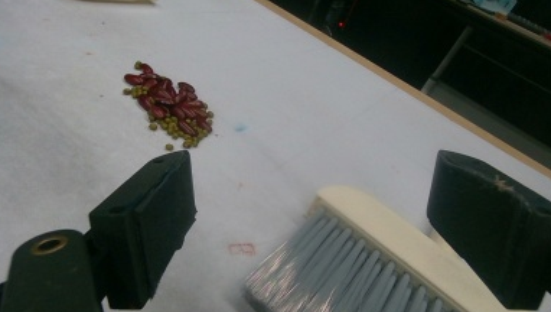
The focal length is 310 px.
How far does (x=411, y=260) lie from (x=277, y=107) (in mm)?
173

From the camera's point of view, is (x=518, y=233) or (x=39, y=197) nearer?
(x=518, y=233)

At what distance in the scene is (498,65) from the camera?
1345 millimetres

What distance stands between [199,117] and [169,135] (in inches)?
1.17

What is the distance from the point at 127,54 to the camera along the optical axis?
10.85 inches

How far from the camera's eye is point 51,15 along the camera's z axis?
28.5 centimetres

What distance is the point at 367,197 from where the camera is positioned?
19.5 centimetres

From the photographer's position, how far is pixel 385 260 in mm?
170

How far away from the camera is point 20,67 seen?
0.22 metres

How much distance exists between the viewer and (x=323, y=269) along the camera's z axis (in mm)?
159

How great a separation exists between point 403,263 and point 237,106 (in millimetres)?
175

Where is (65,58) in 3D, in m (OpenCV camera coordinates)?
(-0.160, -0.074, 0.244)

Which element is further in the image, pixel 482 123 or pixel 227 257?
pixel 482 123

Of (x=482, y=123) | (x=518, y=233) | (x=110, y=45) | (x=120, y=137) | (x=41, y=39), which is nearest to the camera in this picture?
(x=518, y=233)

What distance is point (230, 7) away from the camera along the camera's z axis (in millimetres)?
447

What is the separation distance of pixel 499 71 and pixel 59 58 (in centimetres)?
163.2

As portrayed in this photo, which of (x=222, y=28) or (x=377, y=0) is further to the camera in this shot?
(x=377, y=0)

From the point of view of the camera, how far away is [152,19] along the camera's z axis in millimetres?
342

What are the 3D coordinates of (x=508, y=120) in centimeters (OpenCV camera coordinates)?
(107.6, -16.3, 140.0)

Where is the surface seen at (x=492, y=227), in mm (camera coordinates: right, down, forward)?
(52, 17, 72)

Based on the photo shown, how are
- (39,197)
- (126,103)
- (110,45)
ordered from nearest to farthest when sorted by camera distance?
(39,197), (126,103), (110,45)

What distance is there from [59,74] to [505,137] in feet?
5.66

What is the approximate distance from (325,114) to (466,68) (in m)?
1.45
